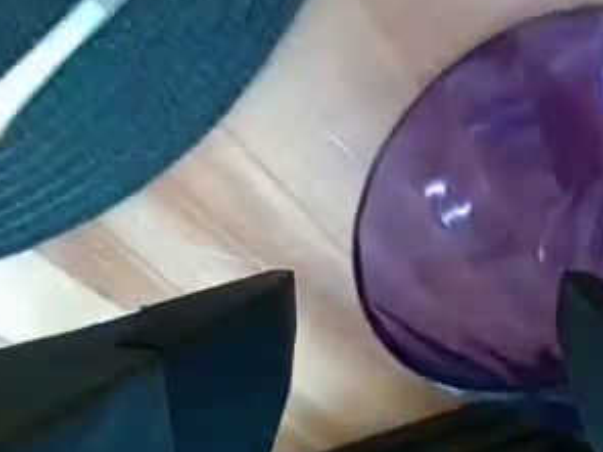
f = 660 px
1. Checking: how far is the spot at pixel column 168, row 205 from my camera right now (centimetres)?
Roughly 20.9 cm from the viewpoint.
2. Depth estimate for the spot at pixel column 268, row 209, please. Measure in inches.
It's roughly 8.3 in from the lens.
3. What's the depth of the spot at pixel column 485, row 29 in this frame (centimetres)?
Around 16.2 cm.
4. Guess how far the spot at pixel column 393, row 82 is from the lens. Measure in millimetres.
Its depth is about 175 mm.
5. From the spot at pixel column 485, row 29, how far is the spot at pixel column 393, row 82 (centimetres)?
About 2.8 cm, straight-line.
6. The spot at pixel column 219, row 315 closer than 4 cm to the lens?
no
